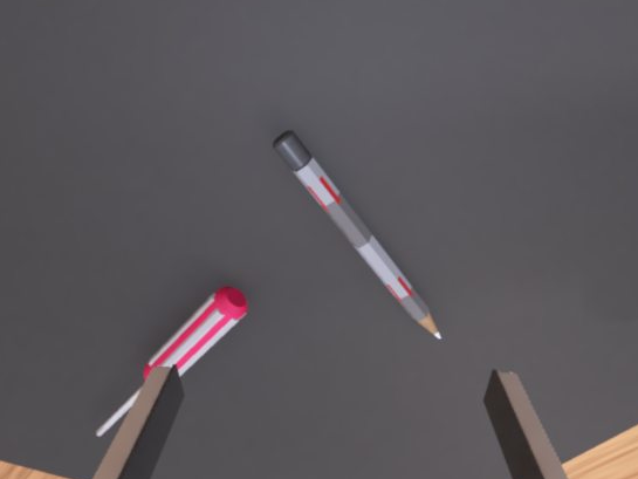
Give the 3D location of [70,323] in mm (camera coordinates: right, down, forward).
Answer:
(-126, 43, 203)

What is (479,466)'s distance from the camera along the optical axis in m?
0.279

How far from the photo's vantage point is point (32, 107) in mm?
143

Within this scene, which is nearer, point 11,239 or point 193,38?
point 193,38

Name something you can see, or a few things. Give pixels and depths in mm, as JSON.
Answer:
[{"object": "screwdriver", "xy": [193, 339], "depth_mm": 183}, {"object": "pencil", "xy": [351, 225], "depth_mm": 157}]

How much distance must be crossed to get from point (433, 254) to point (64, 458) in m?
0.286

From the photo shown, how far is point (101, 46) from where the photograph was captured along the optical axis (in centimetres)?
13.1

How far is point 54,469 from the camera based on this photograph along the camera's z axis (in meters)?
0.283

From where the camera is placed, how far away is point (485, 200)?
159 mm

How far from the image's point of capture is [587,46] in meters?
0.126

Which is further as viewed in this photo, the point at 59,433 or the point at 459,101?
the point at 59,433

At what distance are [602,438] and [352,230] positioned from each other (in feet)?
0.817

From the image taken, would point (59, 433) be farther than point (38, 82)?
Yes

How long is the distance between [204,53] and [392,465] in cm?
28.5

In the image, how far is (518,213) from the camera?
16.3 centimetres

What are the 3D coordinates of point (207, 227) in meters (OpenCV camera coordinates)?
(-0.048, -0.005, 0.170)

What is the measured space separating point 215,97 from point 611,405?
0.289 meters

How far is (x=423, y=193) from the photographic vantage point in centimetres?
15.8
